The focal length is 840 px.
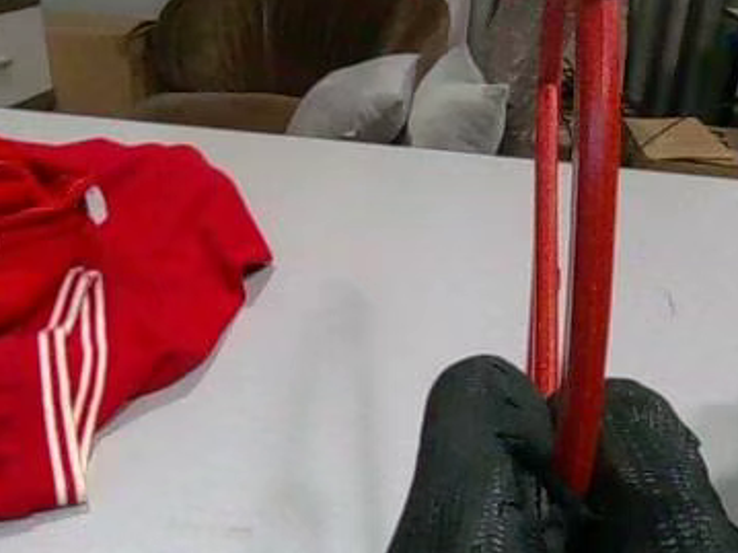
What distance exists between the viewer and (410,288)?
0.468m

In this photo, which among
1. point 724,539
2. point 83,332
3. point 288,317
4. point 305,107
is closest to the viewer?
point 724,539

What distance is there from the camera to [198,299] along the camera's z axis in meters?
0.416

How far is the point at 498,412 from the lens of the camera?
0.078m

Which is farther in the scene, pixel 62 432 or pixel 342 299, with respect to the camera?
pixel 342 299

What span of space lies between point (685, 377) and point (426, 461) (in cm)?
35.1

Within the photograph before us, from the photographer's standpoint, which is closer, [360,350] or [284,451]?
[284,451]

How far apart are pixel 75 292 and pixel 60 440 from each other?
0.085 metres

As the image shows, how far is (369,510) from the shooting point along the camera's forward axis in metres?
0.297

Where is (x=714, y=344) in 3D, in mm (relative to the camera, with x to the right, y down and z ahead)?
(185, 36, 424)

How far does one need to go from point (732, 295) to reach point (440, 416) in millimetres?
455

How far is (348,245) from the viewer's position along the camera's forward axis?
52.2 centimetres

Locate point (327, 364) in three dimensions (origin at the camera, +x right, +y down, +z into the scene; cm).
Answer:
(-1.9, 4.2, 39.0)

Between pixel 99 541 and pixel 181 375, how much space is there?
102 millimetres

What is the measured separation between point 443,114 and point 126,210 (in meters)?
0.953

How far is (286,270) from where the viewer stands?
48.3 cm

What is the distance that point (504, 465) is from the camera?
0.228ft

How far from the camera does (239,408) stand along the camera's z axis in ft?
1.162

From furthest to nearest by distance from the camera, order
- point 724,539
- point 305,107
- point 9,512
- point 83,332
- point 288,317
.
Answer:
1. point 305,107
2. point 288,317
3. point 83,332
4. point 9,512
5. point 724,539

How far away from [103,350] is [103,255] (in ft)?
0.217

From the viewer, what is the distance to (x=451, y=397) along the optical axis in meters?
0.084

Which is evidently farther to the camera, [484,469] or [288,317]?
[288,317]

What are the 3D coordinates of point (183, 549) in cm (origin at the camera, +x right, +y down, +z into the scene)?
(-6.1, 9.1, 27.9)
